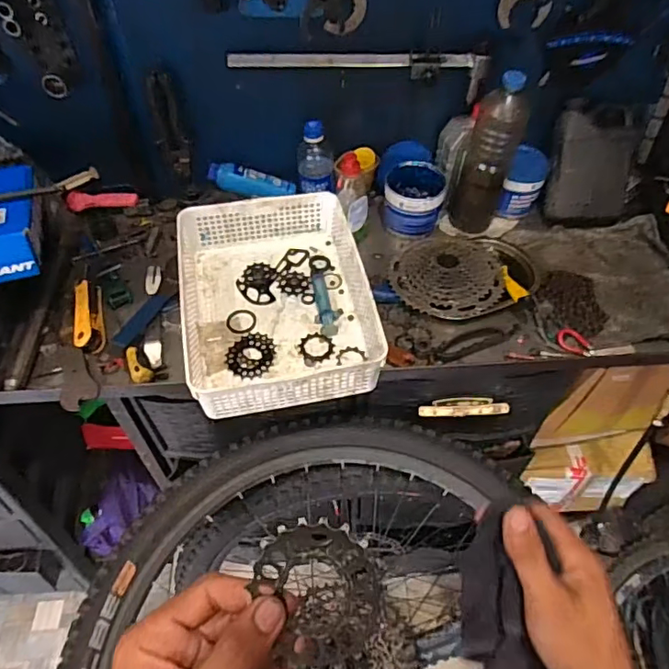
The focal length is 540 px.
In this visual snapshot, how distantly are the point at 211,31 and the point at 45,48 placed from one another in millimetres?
239

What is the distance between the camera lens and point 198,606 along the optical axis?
29.1cm

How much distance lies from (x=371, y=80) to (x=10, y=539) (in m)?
1.16

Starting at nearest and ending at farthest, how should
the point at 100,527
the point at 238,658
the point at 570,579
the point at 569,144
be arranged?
the point at 238,658, the point at 570,579, the point at 569,144, the point at 100,527

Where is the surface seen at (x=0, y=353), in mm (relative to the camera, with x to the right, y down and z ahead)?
(-479, 27, 771)

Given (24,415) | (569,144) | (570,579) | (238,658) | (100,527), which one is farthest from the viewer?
(100,527)

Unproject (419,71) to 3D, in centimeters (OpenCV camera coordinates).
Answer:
(12.6, -39.2, 80.0)

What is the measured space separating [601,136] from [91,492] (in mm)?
1303

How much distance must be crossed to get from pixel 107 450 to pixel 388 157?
0.95 meters

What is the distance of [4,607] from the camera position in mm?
1310

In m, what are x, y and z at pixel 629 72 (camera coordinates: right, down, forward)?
(0.458, -0.407, 0.834)

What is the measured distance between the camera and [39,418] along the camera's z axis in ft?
3.65

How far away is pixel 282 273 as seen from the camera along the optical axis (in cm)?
83.2

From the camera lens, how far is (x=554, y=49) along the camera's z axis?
2.710ft

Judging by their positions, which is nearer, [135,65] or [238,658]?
[238,658]

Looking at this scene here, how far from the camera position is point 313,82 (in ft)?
2.77

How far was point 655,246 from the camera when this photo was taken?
90.3 centimetres

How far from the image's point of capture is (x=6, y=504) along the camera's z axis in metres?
1.01

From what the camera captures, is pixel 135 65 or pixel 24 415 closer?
pixel 135 65

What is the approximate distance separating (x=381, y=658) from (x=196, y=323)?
0.49m

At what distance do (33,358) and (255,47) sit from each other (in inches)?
21.69

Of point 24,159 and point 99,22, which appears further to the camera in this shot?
point 24,159

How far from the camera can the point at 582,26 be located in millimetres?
793
